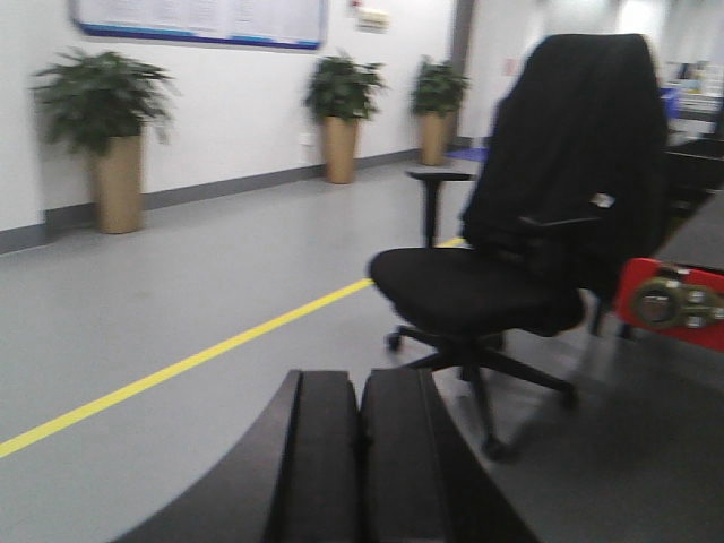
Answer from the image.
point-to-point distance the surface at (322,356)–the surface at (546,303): 2.7 ft.
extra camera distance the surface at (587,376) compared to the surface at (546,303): 1.8 ft.
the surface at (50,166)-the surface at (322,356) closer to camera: The surface at (322,356).
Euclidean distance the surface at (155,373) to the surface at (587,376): 4.9 ft.
